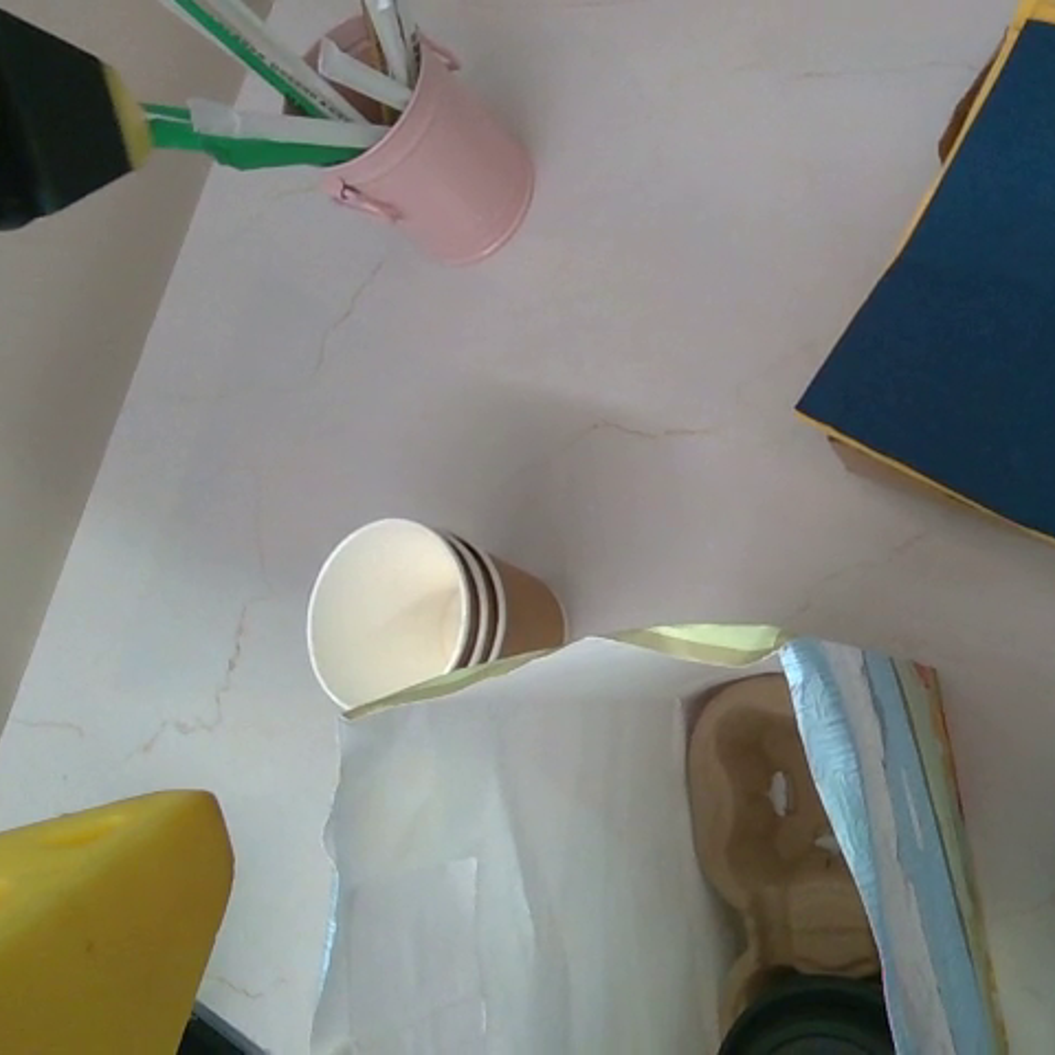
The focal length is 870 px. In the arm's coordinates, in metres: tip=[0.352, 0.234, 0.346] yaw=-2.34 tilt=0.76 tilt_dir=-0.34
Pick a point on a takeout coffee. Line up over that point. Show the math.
Takeout coffee: at (803, 1023)
Going straight down, the gripper lands at: (792, 790)
Offset right in the image ≈ -0.034 m
Offset up in the image ≈ -0.090 m
Image right, in the arm's axes = (cos(yaw), sin(yaw)) = (cos(-2.34), sin(-2.34)) = (-0.696, -0.718)
Image up, in the arm's axes = (-sin(yaw), cos(yaw)) = (0.718, -0.696)
Move = offset right × image right + offset up × image up = -0.034 × (-0.696, -0.718) + (-0.090) × (0.718, -0.696) = (-0.041, 0.087) m
Goal = tip + move = (0.352, 0.234) + (-0.041, 0.087) = (0.311, 0.321) m
Length of the move = √((-0.041)² + 0.087²) = 0.096 m
Lined up to begin with (within 0.02 m)? 0.096 ≥ 0.02, so no
